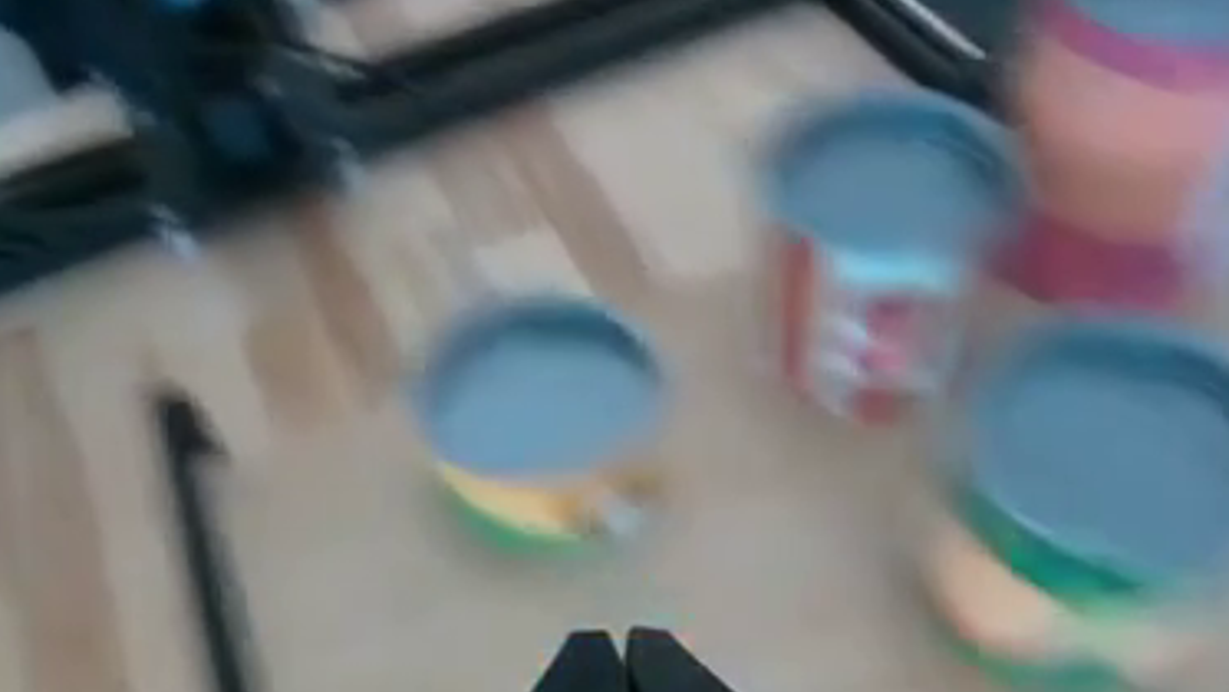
Operator: Which direction, left or right, is a sideways-moving arm going if it passes over the tomato can at column 891, row 176 before the small yellow-green labelled metal can at column 1125, row 449?
A) right B) left
Robot: A
Operator: Which way would you flick the tomato can at column 891, row 176, right or left from the camera's view, to shrink its gap to the small yellow-green labelled metal can at column 1125, row 449?
A) right B) left
Robot: A
